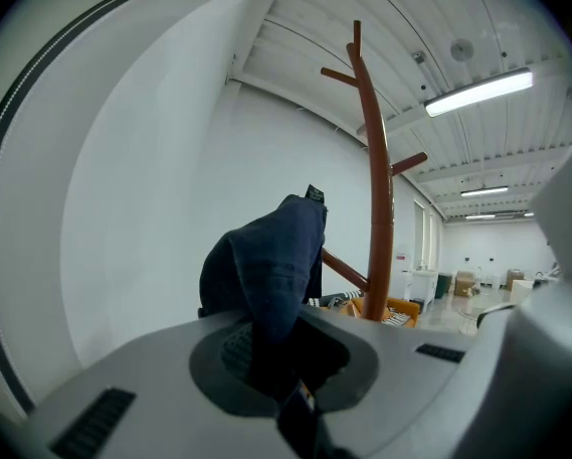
What's the distance from my viewpoint to the surface at (381, 205)?
Answer:
0.194 metres
From the viewpoint of this shot, is the surface at (249, 191) under 0.8 metres away? Write 1 for yes and 0 for no.
Answer:
0
Depth estimate for the surface at (228, 300), please.
Answer:
0.100 metres
How much farther than the surface at (388, 187) is the surface at (207, 152) from the camera?
Answer:
0.823 metres
Looking at this photo, what's the depth of the surface at (326, 288)?
Answer:
1.484 metres
what is distance of the surface at (410, 215) to the camera
Answer:
2.495 metres
Determine the distance from the surface at (207, 152) to the surface at (381, 205).
Answer:
1.238 metres
